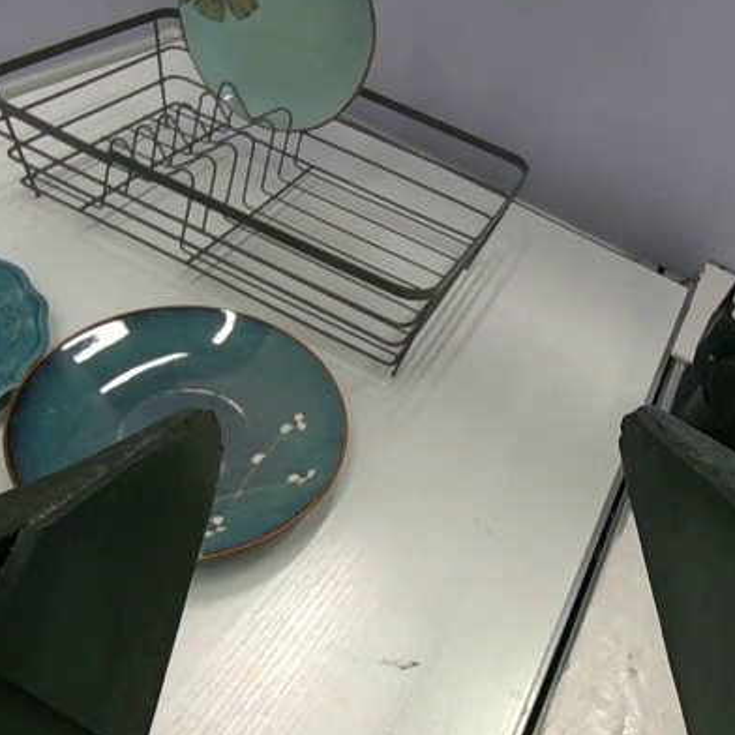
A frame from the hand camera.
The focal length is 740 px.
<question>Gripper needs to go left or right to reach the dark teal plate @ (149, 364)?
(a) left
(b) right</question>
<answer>(a)</answer>
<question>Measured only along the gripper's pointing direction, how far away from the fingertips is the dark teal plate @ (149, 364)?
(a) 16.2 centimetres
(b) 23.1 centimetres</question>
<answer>(b)</answer>
